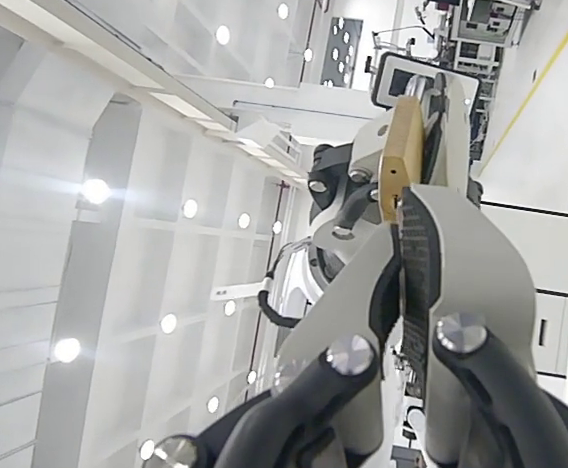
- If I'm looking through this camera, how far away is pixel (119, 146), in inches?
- 171 inches
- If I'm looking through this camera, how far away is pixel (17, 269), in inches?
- 141 inches
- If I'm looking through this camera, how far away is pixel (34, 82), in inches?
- 136 inches
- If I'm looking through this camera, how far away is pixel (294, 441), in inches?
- 3 inches
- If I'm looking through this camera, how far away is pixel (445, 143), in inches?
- 7 inches
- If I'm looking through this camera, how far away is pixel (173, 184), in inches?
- 200 inches
